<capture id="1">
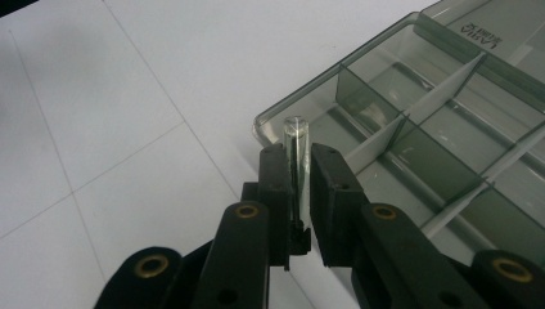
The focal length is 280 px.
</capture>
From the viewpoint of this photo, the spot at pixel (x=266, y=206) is 0.08 metres away.
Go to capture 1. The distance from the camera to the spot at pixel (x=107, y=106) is 0.23 metres.
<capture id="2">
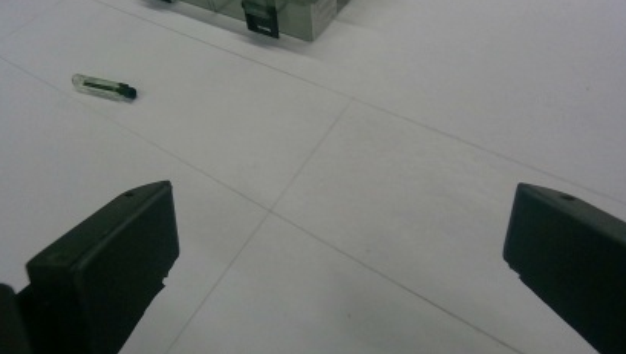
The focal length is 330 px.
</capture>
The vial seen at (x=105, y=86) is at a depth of 0.23 metres.
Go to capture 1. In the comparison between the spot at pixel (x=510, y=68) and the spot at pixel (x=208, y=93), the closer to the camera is the spot at pixel (x=510, y=68).
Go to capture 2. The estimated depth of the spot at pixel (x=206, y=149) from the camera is 0.21 metres.
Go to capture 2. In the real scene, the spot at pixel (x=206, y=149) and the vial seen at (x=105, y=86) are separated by 0.10 metres, point to point.
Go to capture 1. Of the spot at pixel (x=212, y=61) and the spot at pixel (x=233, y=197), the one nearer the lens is the spot at pixel (x=233, y=197).
